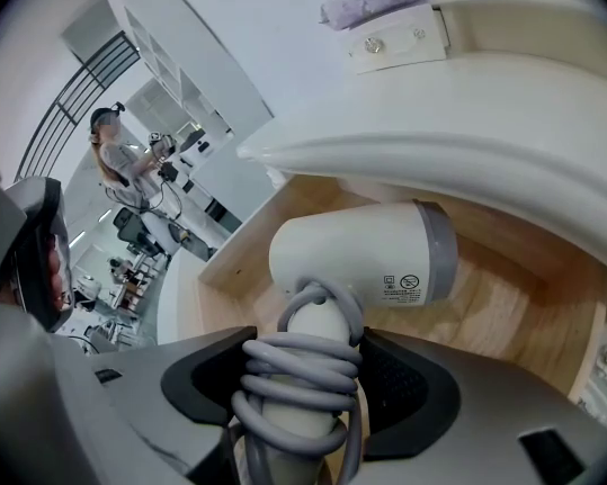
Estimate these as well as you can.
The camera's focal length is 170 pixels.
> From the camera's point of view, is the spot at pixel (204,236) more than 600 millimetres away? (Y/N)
Y
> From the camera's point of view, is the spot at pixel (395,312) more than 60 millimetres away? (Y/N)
Y
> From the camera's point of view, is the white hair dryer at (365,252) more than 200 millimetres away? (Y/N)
N
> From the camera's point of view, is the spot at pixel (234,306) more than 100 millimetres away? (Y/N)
Y
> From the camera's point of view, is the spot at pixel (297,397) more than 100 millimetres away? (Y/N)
N
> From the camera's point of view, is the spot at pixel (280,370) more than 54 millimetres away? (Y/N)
Y
